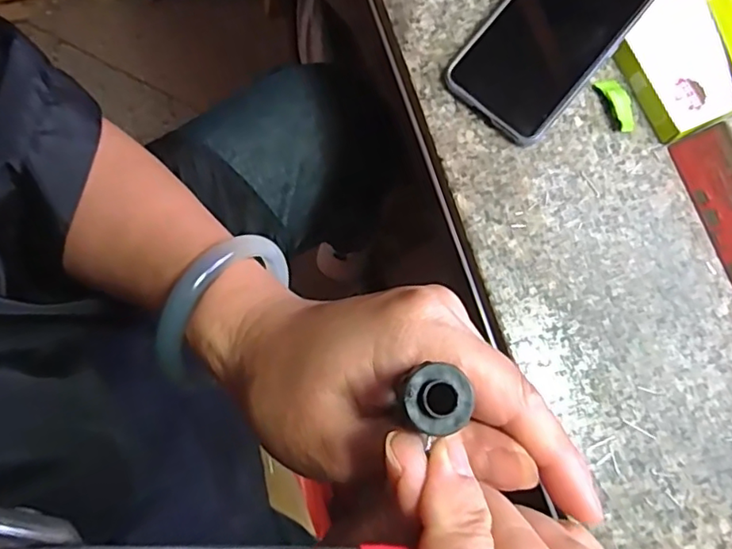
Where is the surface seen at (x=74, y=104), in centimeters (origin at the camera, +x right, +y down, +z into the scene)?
(-13.6, -8.0, 27.3)

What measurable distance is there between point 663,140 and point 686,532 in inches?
9.59

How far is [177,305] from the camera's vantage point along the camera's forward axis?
0.719ft

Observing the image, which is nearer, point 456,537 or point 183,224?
point 456,537

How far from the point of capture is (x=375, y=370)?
168 mm

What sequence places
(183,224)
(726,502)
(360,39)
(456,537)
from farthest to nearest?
1. (360,39)
2. (726,502)
3. (183,224)
4. (456,537)

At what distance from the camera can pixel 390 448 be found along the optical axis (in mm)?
150

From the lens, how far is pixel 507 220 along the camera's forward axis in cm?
35.5

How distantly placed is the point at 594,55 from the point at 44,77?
1.025 feet

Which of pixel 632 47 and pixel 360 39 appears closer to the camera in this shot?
pixel 632 47

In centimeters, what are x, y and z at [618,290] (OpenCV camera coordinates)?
(15.9, 1.0, 35.2)

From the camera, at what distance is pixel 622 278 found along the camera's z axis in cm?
35.3

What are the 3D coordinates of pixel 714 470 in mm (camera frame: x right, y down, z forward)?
(209, 117, 335)

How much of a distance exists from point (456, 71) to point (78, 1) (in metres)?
1.210

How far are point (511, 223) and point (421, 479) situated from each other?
0.778ft

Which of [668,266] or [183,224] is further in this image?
[668,266]

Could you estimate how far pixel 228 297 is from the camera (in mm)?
217

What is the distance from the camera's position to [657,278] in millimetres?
356

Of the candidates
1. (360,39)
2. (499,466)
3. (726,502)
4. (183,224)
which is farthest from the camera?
(360,39)

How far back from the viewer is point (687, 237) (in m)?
0.361

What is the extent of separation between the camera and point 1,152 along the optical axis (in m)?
0.244

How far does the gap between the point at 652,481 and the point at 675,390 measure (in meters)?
0.056

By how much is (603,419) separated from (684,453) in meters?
0.053
